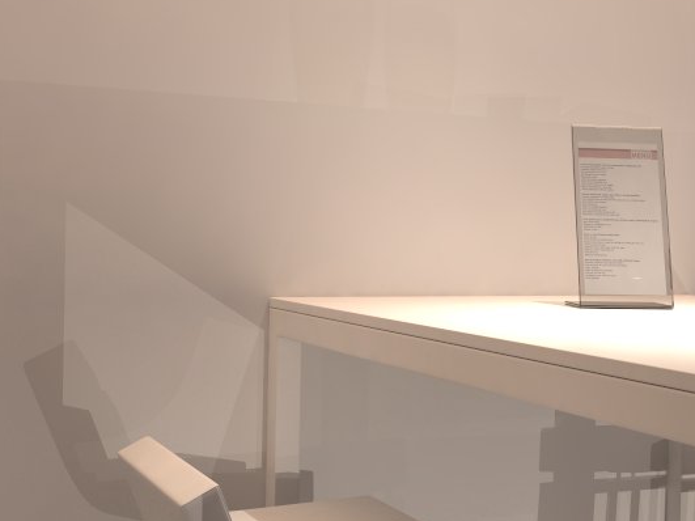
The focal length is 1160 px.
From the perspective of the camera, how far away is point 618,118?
2498 mm

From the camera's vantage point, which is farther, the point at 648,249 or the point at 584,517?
the point at 584,517

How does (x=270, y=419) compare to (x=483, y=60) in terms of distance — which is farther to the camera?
(x=483, y=60)

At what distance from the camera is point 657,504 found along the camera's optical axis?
8.44 feet

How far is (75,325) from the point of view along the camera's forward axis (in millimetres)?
2071

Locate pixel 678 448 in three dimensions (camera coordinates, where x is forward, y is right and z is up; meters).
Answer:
(2.54, 0.74, -0.42)

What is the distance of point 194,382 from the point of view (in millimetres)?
2155

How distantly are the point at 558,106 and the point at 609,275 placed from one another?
539mm

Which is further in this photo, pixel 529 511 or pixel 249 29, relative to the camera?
pixel 529 511

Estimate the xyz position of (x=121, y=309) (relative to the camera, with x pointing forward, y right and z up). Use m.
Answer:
(2.10, -0.40, -0.09)

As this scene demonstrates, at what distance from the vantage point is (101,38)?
2.07 metres

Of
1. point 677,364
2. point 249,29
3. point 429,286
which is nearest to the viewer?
point 677,364

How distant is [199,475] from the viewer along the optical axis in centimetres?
162

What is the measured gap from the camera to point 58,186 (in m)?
2.05

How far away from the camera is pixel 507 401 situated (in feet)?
7.91

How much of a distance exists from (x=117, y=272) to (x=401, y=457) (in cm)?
67

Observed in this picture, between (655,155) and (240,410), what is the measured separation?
0.90 m

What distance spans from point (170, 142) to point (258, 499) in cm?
68

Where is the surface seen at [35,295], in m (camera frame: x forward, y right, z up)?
(2.04, -0.53, -0.06)

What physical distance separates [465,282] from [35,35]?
940 millimetres

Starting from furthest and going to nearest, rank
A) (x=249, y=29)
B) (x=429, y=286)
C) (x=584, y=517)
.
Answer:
(x=584, y=517) → (x=429, y=286) → (x=249, y=29)

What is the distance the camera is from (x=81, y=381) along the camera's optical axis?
6.82 ft

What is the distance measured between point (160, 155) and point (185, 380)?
41cm
